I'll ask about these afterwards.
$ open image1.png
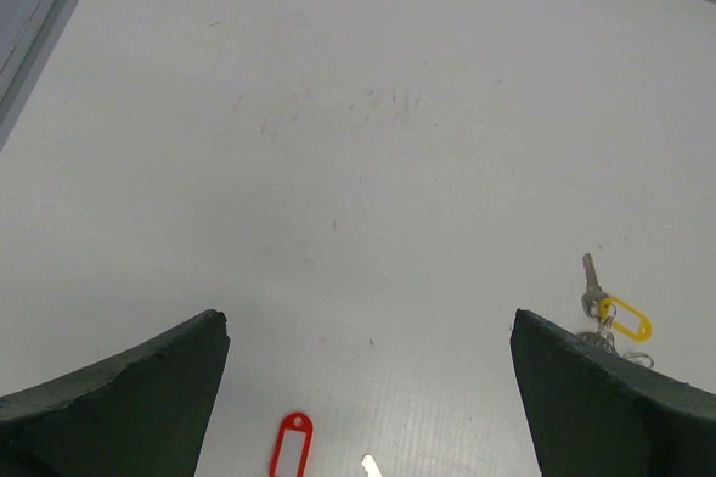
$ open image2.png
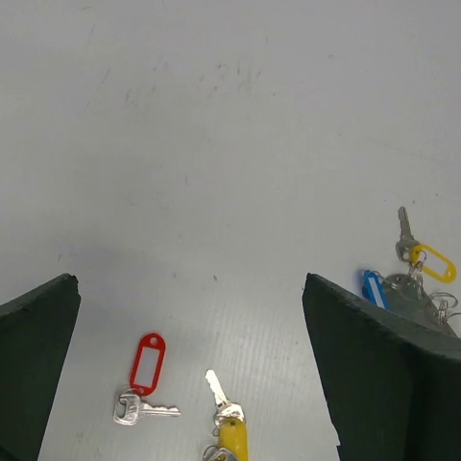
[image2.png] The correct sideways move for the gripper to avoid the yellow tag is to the left.
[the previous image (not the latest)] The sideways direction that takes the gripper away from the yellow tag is left.
